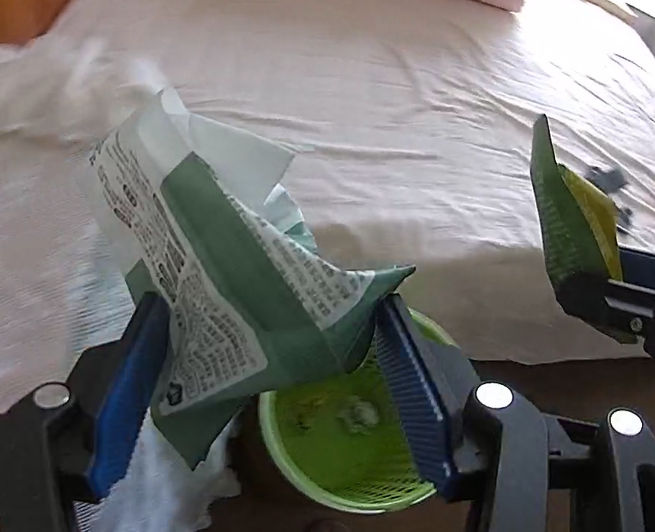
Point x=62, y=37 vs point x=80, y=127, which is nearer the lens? Point x=80, y=127.
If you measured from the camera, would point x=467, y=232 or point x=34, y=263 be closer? Point x=34, y=263.
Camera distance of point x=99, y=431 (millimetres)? Approximately 70 millimeters.
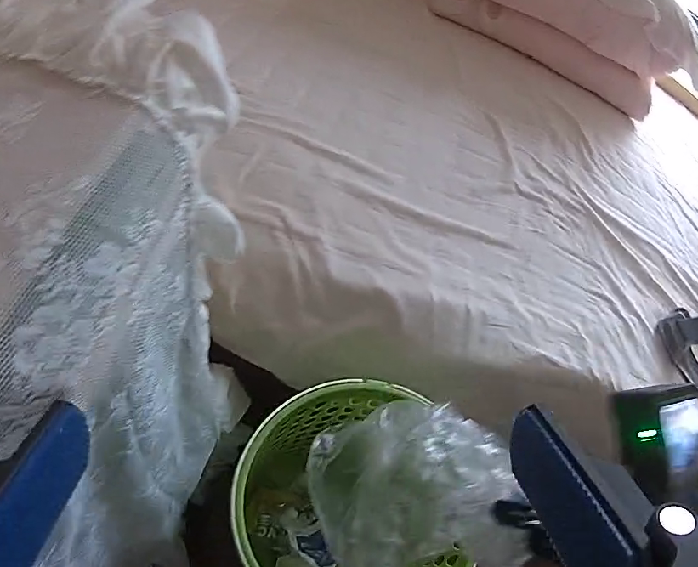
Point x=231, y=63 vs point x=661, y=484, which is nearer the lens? Point x=661, y=484.
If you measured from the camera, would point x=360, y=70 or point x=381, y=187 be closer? Point x=381, y=187.
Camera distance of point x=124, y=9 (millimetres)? Approximately 283 millimeters.
